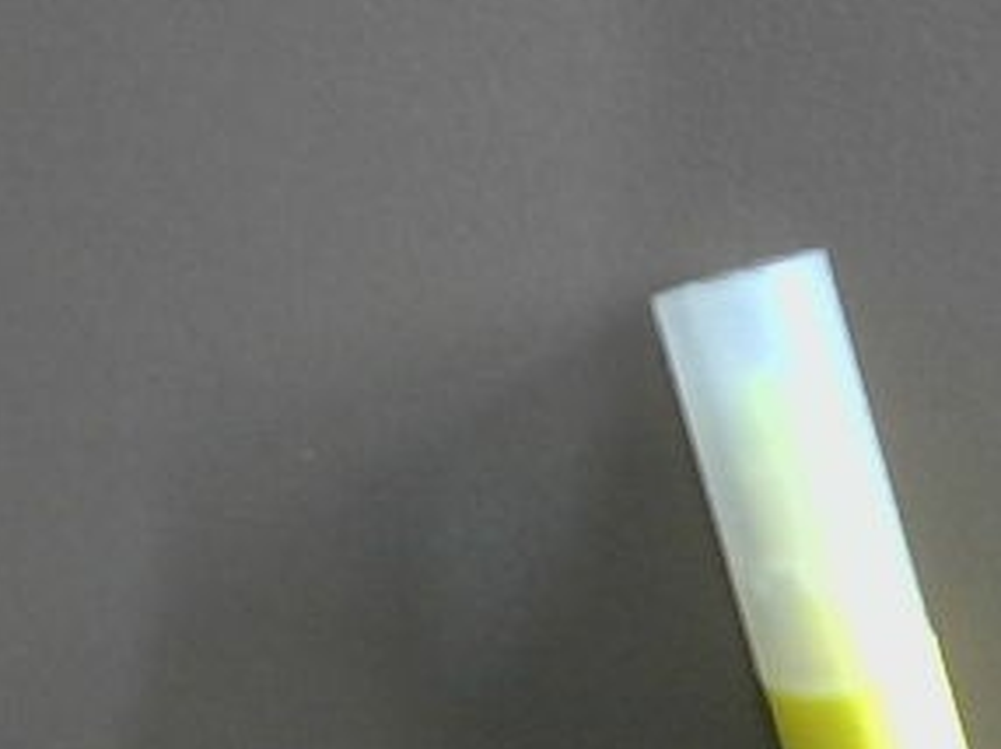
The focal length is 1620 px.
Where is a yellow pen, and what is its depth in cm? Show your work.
Position in the image: (855, 691)
Opposite edges: (782, 742), (953, 693)
Size in pixels = √((953 − 782)² + (742 − 693)²) = 178 px
Real size ≈ 1.5 cm
Distance from the camera = focal length × real size / size in pixels = 1620 × 1.5 / 178 = 13.7 cm
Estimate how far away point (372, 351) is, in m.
0.146
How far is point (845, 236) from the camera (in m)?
0.145
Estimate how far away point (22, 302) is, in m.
0.146
